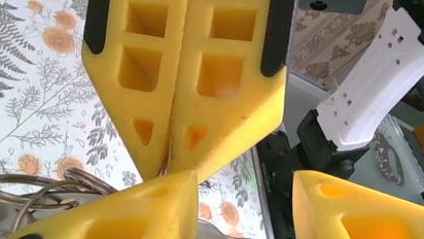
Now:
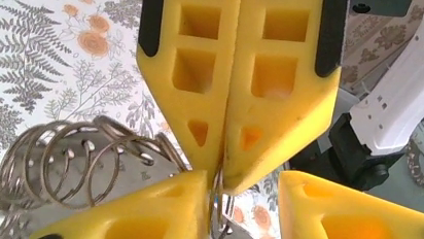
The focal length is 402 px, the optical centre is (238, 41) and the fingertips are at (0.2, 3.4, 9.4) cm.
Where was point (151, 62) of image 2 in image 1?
[97, 59]
